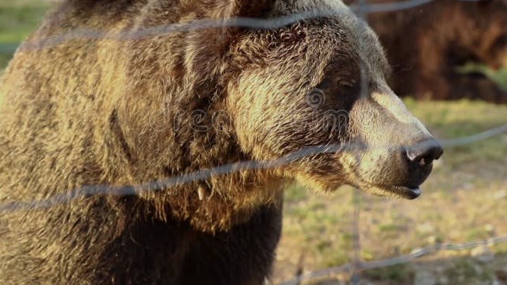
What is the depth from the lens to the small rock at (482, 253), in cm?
430.1
